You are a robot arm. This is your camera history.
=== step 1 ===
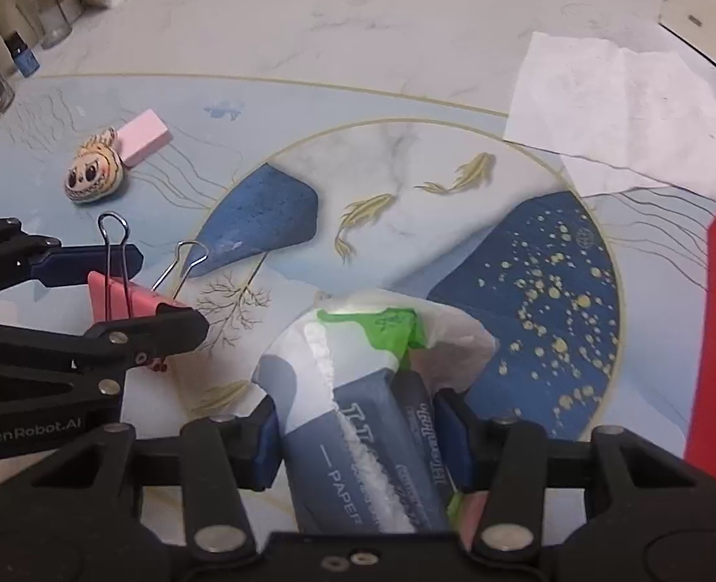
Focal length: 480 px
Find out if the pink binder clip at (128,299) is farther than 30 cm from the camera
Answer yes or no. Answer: no
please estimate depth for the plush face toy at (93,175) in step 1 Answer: 29.6 cm
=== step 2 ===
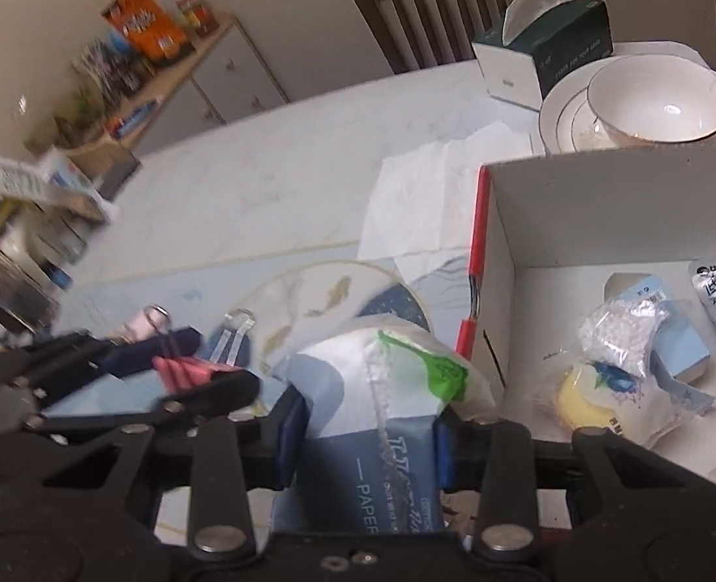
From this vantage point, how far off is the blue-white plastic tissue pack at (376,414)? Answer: 10.3 cm
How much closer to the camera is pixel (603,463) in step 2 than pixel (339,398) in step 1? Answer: 2.9 cm
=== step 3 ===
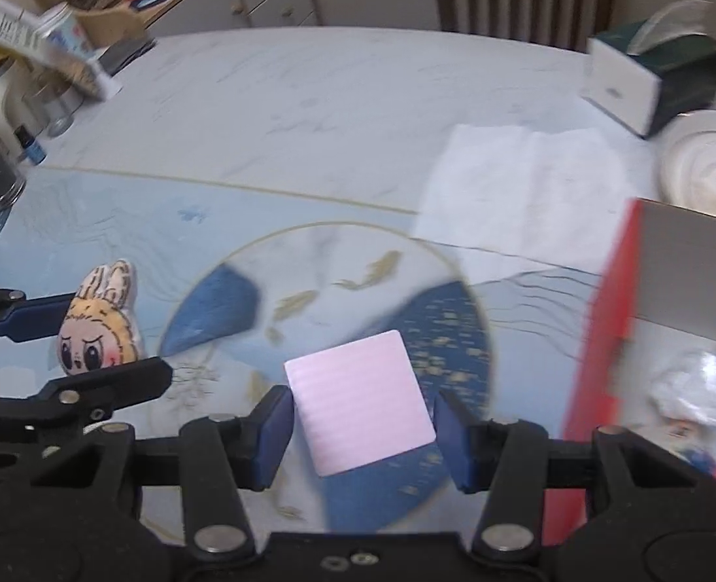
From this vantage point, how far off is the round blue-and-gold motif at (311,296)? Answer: 35.6 cm
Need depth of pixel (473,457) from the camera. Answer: 9.5 cm
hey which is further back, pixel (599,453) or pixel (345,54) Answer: pixel (345,54)
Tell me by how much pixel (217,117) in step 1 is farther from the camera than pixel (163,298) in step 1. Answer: 14.6 cm
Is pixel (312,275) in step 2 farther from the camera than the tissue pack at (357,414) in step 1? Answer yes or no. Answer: yes
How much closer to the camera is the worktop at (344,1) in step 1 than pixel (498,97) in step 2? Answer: 9.6 cm
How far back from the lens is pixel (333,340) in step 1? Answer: 11.2 cm
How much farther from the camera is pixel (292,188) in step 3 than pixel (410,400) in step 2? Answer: 31.4 cm
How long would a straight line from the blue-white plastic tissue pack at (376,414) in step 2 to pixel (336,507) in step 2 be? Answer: 2.3 cm
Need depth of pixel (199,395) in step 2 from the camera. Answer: 20.1 cm
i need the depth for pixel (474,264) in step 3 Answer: 34.5 cm
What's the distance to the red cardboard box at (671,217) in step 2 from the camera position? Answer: 27.3 cm
